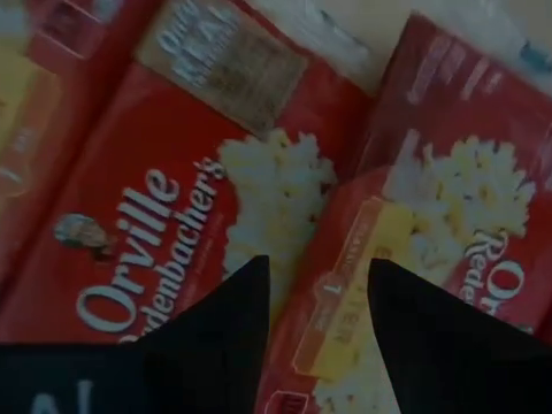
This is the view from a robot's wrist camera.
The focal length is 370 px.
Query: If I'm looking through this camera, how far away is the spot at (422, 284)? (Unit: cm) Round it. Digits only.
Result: 8
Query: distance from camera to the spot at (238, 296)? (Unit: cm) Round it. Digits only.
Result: 8
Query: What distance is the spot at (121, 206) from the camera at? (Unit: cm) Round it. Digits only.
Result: 12
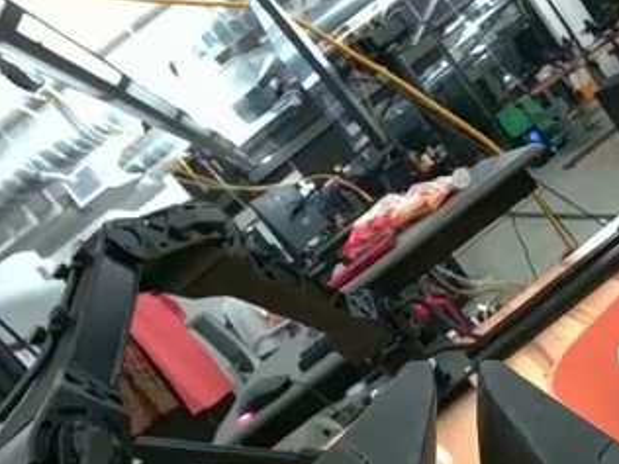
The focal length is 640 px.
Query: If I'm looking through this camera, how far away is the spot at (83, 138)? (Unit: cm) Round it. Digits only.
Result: 458
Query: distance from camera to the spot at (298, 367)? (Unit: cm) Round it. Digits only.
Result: 98
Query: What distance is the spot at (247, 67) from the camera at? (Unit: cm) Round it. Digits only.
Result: 492
